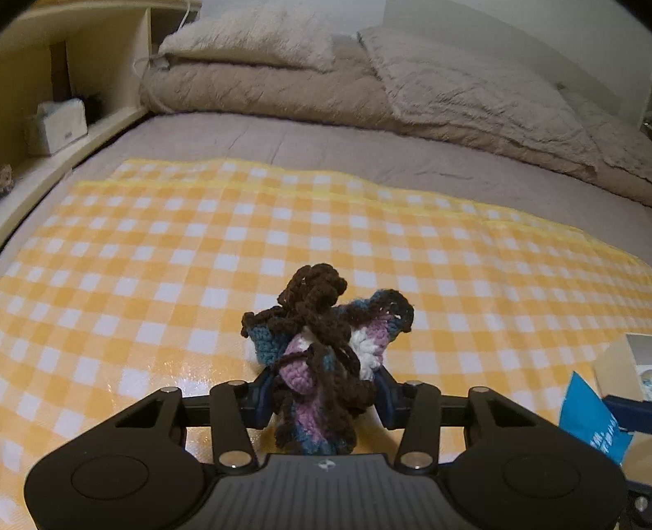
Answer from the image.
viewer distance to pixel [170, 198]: 29.9 cm
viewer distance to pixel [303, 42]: 53.0 cm
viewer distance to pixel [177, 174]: 33.6 cm
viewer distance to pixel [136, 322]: 18.5 cm
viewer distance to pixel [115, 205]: 27.6 cm
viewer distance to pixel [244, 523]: 3.8 cm
